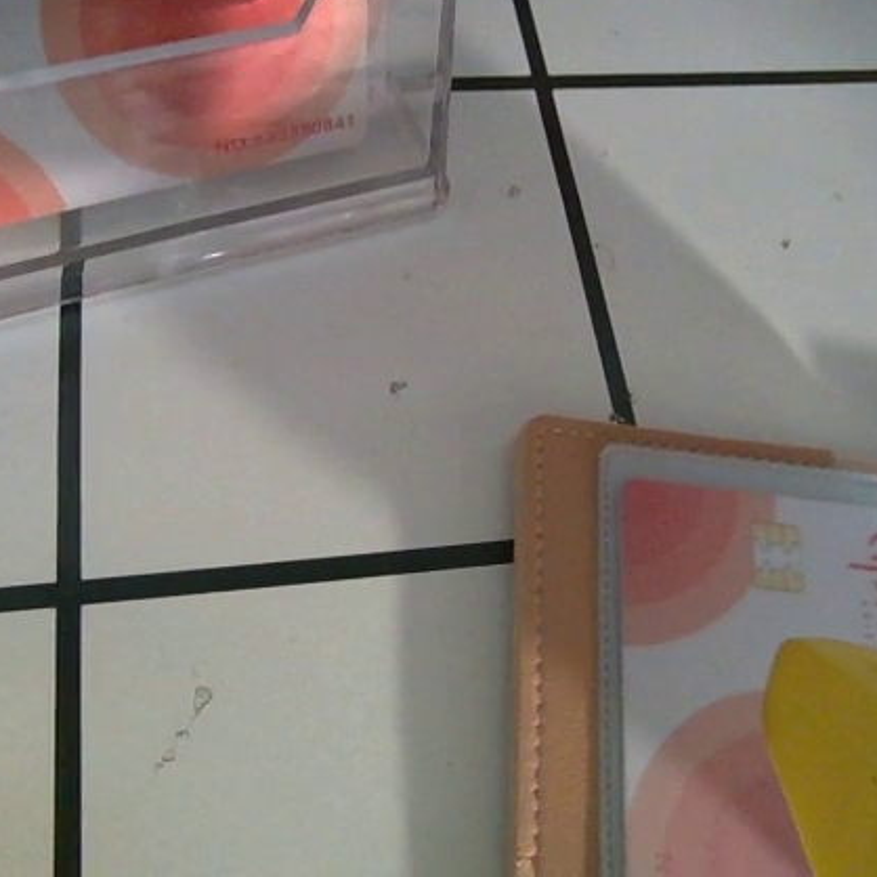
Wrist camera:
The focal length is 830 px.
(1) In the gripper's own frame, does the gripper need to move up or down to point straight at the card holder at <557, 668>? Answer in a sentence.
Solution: In the end effector's frame, pointing straight at the card holder at <557, 668> requires the gripper to move down.
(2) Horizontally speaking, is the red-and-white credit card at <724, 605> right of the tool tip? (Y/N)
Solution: Y
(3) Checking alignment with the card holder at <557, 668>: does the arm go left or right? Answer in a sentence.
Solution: Measured against the claw, the card holder at <557, 668> lies right.
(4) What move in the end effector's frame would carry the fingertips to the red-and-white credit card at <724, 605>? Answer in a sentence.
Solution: The TCP reaches the red-and-white credit card at <724, 605> after a tool-frame translation of 6.3 cm to the right, 2.5 cm down and 4.0 cm forward.
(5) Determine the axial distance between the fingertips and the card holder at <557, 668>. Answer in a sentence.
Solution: Ignoring sideways offset, the card holder at <557, 668> is ahead of the fingertips along the tool axis by 3.1 cm.
